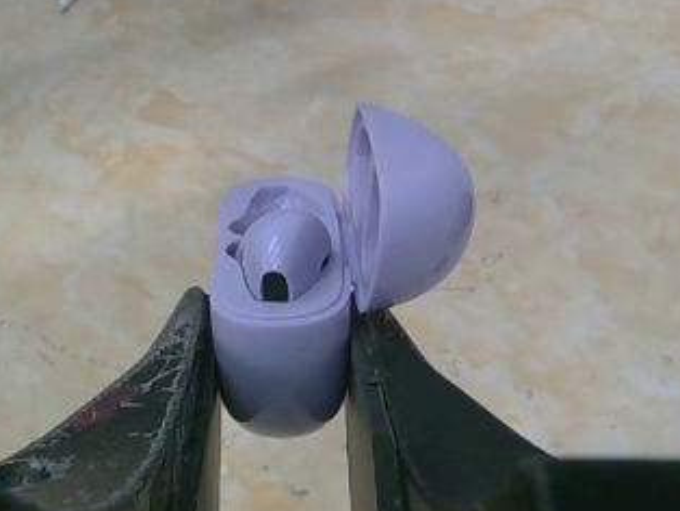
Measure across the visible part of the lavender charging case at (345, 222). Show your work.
True size: about 4.6 cm
Edges: (222, 376), (423, 127)
Size in the image = sqrt((423 - 222)^2 + (376 - 127)^2) = 320 px
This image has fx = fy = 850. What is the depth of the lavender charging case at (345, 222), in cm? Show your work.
Depth = focal length * true size / size in the image = 850 * 4.6 / 320 = 12.2 cm
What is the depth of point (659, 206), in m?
0.376
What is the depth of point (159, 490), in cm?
7.4
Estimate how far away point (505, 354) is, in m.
0.317
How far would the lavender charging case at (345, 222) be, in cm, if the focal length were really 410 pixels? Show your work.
Depth = focal length * true size / size in the image = 410 * 4.6 / 320 = 5.9 cm
